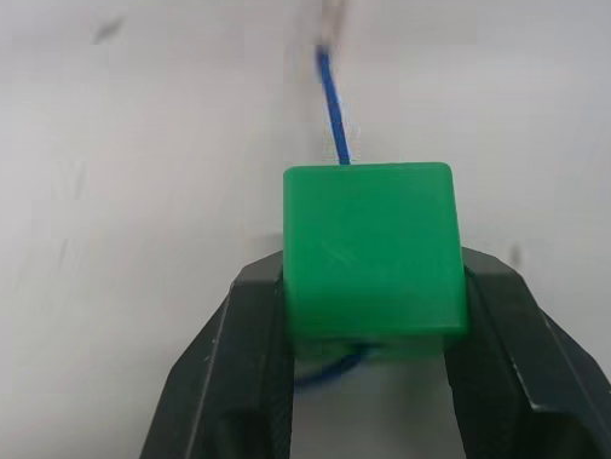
depth margin the spot at pixel <214, 252> over the spot at pixel <338, 325> (cm): 4
range to the spot at pixel <520, 294> (cm): 7
the green block at <373, 246> depth value (cm): 8
the spot at pixel <339, 332> depth (from camera) (cm): 7
the green block at <373, 246> distance from the spot at pixel <336, 302> (cm): 1
depth at the spot at pixel <569, 351> (cm): 6
the spot at pixel <336, 302> camera distance (cm): 7
estimated depth of the spot at pixel <439, 172> (cm): 8
